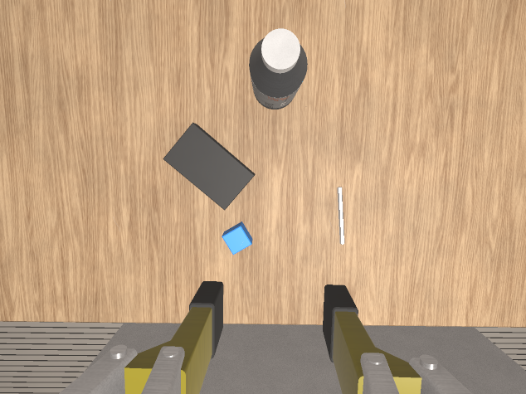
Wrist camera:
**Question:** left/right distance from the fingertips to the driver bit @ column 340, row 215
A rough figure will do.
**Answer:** 8 cm to the right

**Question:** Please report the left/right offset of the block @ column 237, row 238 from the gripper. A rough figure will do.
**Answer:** 5 cm to the left

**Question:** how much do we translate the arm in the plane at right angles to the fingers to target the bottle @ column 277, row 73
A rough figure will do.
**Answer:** 0 cm to the right, 14 cm up

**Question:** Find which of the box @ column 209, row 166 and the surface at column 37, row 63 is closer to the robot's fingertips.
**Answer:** the box @ column 209, row 166

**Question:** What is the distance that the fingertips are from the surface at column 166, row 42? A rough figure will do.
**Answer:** 36 cm

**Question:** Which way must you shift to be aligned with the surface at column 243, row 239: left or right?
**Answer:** left

